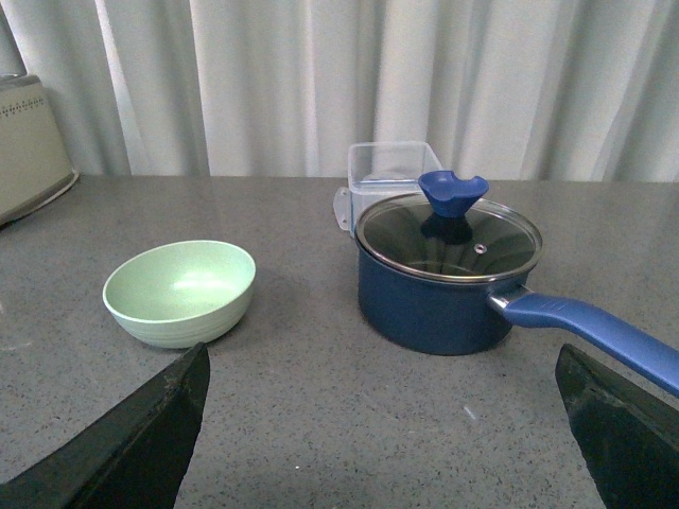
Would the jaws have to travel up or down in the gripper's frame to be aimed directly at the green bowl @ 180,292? It's down in the gripper's frame.
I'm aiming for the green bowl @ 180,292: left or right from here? Left, as far as I can tell.
